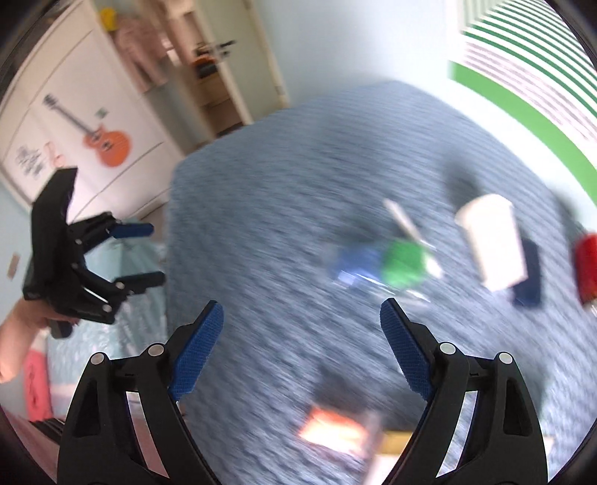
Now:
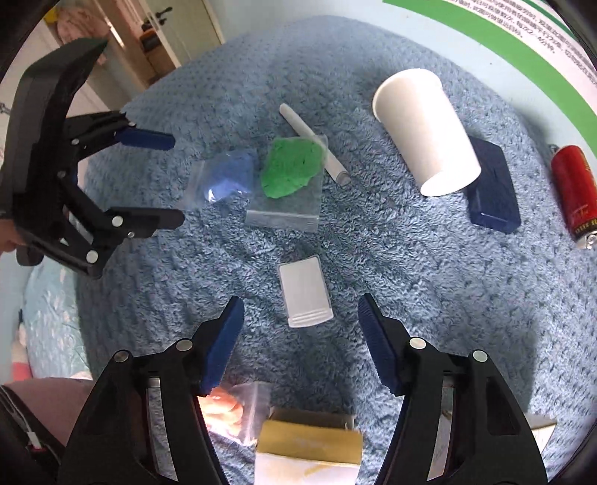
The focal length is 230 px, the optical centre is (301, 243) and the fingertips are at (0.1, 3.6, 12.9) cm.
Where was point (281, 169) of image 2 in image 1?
[400, 266]
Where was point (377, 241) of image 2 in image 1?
[454, 319]
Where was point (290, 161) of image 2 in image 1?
[406, 261]
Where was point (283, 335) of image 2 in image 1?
[394, 379]
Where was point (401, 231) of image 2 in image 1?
[469, 312]
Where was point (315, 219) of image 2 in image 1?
[419, 304]
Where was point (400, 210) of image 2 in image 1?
[470, 297]
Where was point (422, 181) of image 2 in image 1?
[485, 277]
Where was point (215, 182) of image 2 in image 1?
[349, 268]
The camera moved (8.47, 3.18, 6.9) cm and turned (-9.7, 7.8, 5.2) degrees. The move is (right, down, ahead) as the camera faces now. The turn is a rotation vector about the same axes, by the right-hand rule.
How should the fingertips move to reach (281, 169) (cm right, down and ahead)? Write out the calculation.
Same point in image 1: (400, 266)
Lens distortion: too large to triangulate
Depth by eye ≈ 16.4 cm
Right of the camera ≈ -1.5 cm
Down from the camera ≈ -5.6 cm
Offset = (right, down, depth) − fingertips = (-1.5, -5.6, 16.4) − (0.1, 3.6, 12.9) = (-1.6, -9.2, 3.5) cm
Between the fingers? no
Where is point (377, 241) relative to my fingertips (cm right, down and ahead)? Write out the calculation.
Same point in image 1: (454, 319)
Lens distortion: too large to triangulate
Depth by eye ≈ 14.9 cm
Right of the camera ≈ 5.1 cm
Down from the camera ≈ -0.1 cm
Offset = (right, down, depth) − fingertips = (5.1, -0.1, 14.9) − (0.1, 3.6, 12.9) = (5.0, -3.7, 2.0) cm
Between the fingers? no
